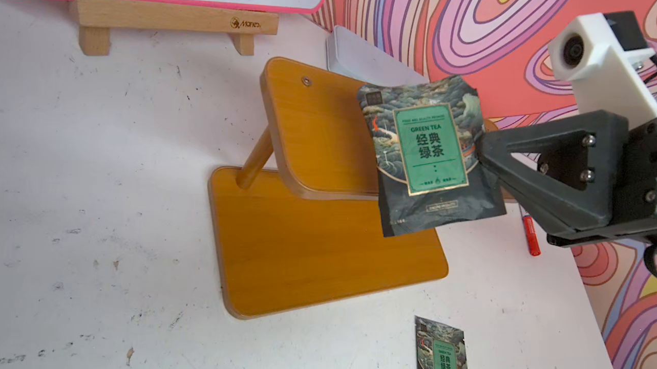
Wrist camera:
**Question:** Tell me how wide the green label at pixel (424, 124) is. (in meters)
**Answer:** 0.036 m

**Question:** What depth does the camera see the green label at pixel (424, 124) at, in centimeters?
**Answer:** 20.7 cm

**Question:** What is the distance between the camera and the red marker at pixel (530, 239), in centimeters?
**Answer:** 64.4 cm

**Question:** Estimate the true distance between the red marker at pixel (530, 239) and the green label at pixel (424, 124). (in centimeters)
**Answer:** 53.2 cm

